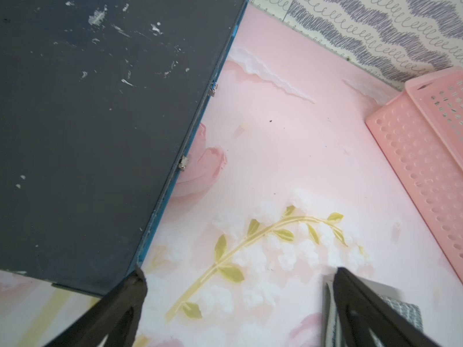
- how far ahead along the gripper direction is the pink basket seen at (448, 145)
[A] 19.8 cm
[B] 9.5 cm
[C] 2.2 cm
[D] 4.6 cm
- A
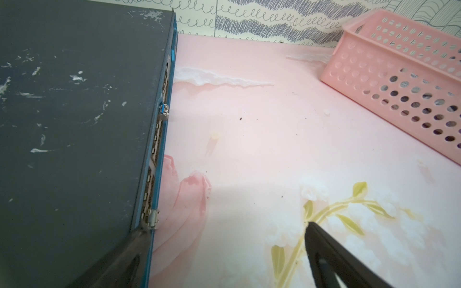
- how far ahead along the gripper direction is the pink basket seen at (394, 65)
[A] 4.6 cm
[B] 9.3 cm
[C] 2.2 cm
[D] 18.8 cm
- D
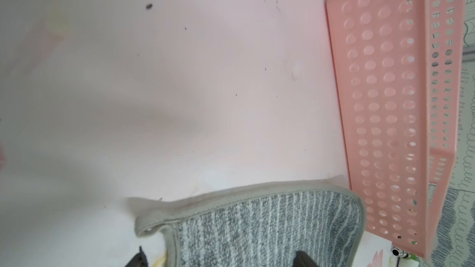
- how far ahead along the gripper direction is the pink perforated basket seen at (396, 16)
[A] 15.4 cm
[B] 3.8 cm
[C] 7.6 cm
- A
